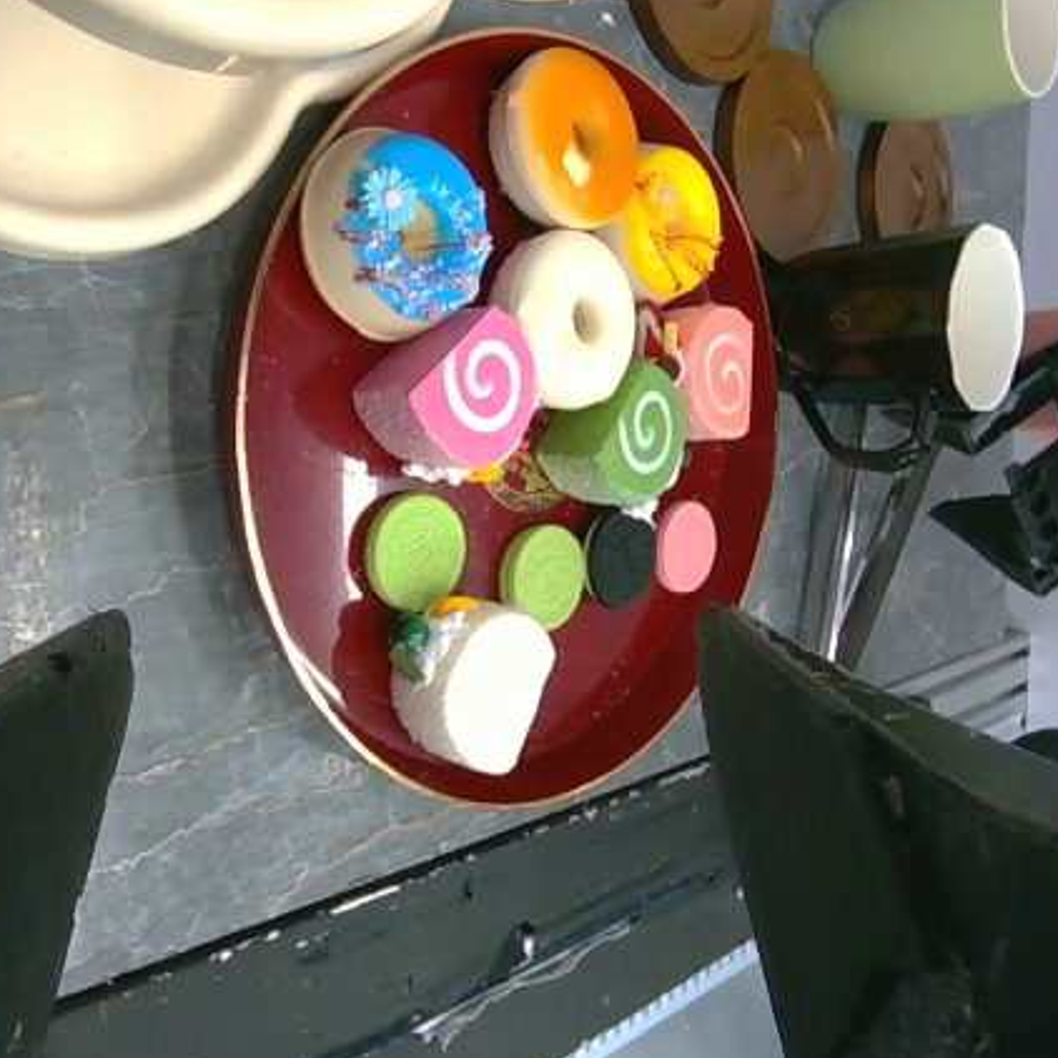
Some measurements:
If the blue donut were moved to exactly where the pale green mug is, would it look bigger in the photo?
No
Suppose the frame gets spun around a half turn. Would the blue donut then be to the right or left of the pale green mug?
Right
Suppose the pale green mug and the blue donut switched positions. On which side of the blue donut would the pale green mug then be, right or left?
Left
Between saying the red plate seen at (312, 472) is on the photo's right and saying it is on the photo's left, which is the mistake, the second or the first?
The first
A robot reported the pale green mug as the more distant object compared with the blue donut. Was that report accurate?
Yes
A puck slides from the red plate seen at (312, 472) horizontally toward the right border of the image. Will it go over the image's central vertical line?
Yes
